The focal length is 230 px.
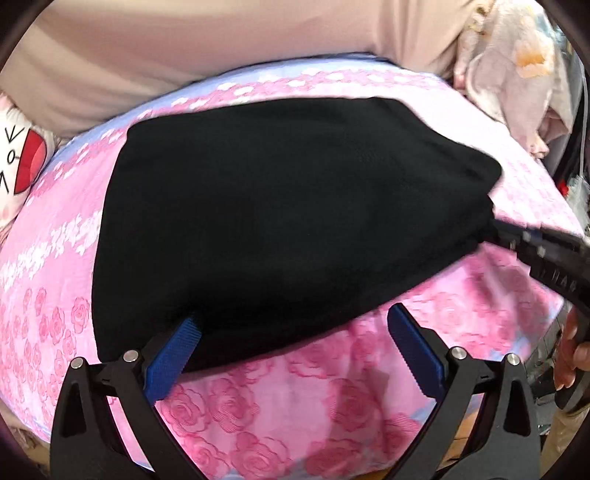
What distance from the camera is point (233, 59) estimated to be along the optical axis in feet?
1.314

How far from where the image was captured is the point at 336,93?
34.7 cm

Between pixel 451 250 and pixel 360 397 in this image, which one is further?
pixel 451 250

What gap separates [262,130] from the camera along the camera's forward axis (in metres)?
0.170

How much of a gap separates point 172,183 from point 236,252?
79mm

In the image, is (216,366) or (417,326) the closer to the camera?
(417,326)

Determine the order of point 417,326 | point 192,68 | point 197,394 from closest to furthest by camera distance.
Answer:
point 417,326
point 197,394
point 192,68

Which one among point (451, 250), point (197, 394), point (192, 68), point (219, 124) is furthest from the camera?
point (192, 68)

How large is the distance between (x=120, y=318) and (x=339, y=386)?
0.141 metres

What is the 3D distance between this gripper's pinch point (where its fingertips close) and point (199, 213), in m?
0.079

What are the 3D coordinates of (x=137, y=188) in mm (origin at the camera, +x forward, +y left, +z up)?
(149, 127, 41)

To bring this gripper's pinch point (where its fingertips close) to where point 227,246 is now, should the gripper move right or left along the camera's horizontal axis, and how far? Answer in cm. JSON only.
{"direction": "left", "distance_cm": 3.7}

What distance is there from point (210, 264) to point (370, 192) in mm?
108

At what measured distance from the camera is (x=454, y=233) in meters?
0.138

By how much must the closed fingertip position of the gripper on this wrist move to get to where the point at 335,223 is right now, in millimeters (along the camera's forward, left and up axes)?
(2, -25, 44)

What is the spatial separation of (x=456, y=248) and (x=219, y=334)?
173 mm

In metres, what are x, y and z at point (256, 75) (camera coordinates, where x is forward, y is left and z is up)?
(0.431, 0.087, 0.391)

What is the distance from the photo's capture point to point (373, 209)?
0.444 feet

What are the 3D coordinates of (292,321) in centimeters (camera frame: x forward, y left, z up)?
(11.8, 0.1, -4.4)

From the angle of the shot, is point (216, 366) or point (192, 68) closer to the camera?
point (216, 366)

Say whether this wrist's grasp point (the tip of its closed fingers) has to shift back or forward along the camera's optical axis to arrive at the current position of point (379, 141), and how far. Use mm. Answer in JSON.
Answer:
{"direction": "forward", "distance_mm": 28}

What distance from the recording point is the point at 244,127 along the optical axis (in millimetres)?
173

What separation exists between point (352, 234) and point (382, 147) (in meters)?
0.080

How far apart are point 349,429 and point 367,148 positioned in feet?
0.625

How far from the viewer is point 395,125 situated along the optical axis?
6.74 inches

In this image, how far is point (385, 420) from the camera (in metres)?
0.095

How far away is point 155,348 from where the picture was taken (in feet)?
0.236
